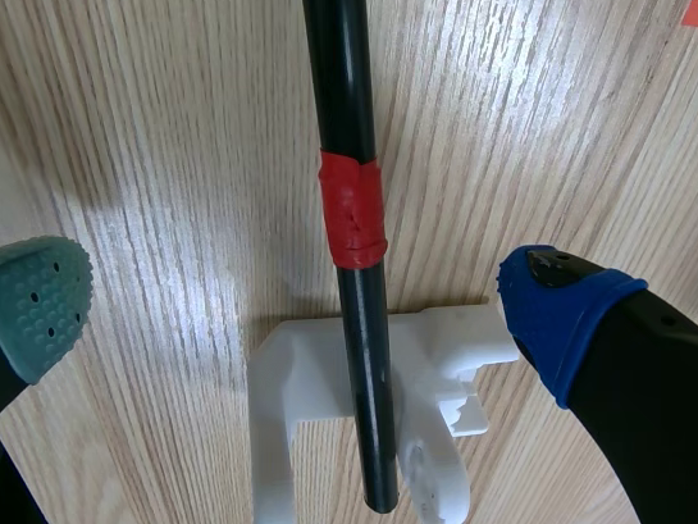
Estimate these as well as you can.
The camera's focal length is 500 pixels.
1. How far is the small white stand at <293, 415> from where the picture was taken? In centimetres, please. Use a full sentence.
From the viewpoint of this photo, the small white stand at <293, 415> is 15.6 centimetres away.
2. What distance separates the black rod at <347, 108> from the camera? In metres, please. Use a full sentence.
The black rod at <347, 108> lies at roughly 0.093 metres from the camera.
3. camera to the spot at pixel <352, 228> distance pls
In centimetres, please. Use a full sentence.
The camera sees the spot at pixel <352, 228> at a depth of 10.5 centimetres.
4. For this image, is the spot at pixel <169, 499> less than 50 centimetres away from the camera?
Yes.
